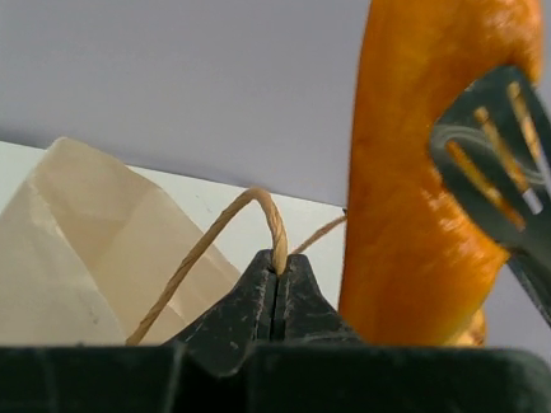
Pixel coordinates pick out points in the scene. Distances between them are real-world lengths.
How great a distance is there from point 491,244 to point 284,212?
0.730 m

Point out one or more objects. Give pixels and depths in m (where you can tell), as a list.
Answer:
- bag [70,242]
- baguette [395,140]: 0.172 m

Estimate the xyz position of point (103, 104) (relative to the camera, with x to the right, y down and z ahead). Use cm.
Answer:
(-22.8, -13.6, 67.7)

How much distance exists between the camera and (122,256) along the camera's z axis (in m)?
0.247

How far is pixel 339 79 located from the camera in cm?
77.1

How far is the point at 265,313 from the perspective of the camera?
9.8cm

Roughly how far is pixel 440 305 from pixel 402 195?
0.041 meters

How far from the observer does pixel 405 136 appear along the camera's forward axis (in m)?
0.171

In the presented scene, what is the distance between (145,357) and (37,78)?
66.6cm

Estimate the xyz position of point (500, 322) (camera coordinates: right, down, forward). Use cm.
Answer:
(41.7, 21.4, 89.9)

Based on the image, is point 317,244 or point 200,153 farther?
point 317,244

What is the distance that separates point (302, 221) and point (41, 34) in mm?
516

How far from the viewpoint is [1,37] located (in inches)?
22.41

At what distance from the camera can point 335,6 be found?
67.0 cm

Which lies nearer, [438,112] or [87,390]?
[87,390]

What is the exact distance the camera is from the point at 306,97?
0.779m

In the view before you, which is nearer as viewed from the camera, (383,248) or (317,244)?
(383,248)

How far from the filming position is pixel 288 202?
0.936m
